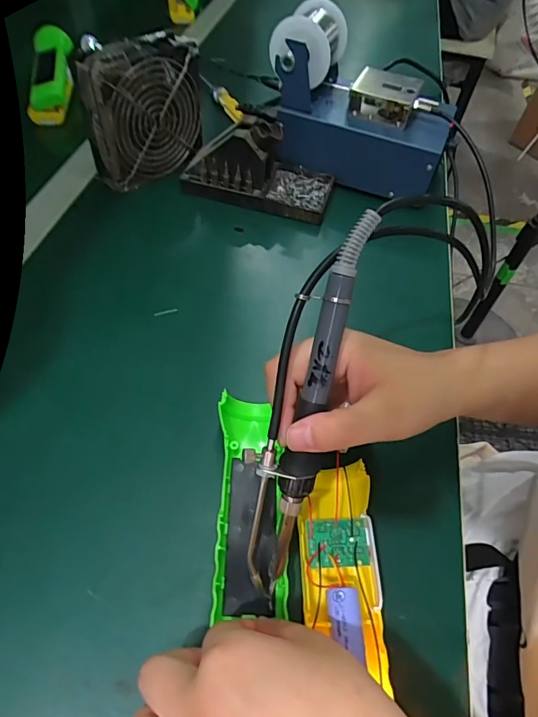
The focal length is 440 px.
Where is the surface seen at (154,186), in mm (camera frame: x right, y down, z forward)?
(-128, -193, 490)

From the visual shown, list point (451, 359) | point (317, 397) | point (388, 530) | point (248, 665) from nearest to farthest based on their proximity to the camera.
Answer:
point (248, 665), point (317, 397), point (451, 359), point (388, 530)

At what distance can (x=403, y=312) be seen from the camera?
0.430m

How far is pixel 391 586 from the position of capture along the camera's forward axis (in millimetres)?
272

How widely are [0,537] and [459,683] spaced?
0.287 metres

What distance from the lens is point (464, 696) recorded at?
23.9cm

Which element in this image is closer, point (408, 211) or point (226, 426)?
point (226, 426)

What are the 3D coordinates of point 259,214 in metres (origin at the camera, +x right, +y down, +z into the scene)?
(-0.010, -0.157, 0.478)

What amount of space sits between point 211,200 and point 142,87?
0.398 feet

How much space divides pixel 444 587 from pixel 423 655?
0.041m

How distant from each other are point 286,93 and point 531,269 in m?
1.411

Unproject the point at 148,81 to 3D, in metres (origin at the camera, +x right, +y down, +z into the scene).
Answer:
(-0.117, -0.270, 0.425)

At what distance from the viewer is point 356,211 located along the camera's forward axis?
48.8 centimetres

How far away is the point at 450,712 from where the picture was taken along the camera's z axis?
0.770 ft

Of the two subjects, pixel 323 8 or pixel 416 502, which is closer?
pixel 416 502

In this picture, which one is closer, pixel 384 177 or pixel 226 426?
pixel 226 426

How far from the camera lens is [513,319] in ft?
4.511

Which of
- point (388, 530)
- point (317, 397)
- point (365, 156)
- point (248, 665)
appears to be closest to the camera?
point (248, 665)

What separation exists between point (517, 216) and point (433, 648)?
181.7cm

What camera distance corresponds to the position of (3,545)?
276 mm

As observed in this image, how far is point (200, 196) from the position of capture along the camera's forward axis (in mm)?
483

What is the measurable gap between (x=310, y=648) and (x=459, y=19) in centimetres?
206.4

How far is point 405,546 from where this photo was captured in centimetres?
28.7
